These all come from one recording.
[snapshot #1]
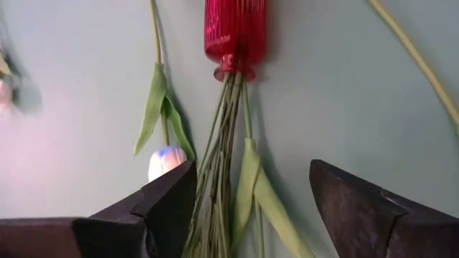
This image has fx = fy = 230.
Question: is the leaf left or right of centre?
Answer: left

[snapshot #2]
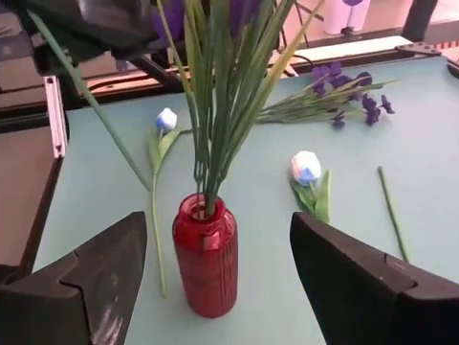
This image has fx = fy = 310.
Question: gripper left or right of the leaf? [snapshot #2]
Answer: left

